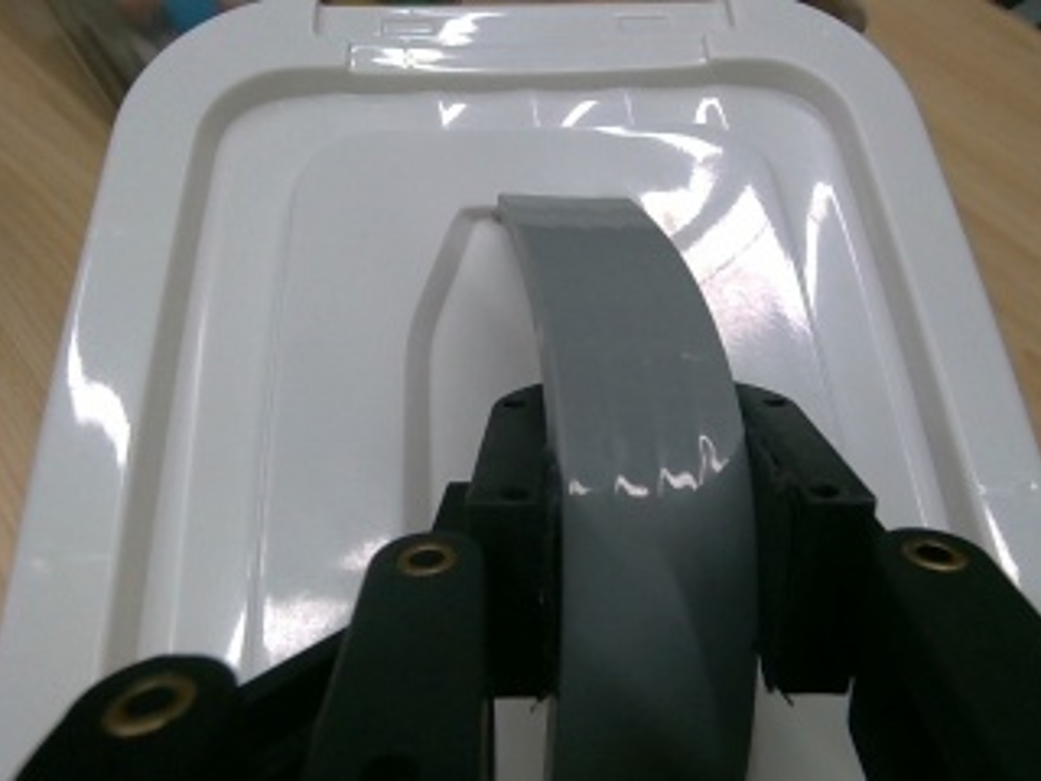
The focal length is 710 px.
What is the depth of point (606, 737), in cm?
7.4
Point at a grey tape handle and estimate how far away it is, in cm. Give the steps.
Pixel: (645, 431)
Edges: (564, 493), (745, 476)
Size in pixels = sqrt((745 - 564)**2 + (493 - 476)**2) = 182 px
Physical size ~ 2.1 cm
Distance from the camera = focal length * physical size / size in pixels = 710 * 2.1 / 182 = 8.2 cm
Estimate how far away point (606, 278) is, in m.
0.095
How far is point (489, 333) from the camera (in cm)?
17.6
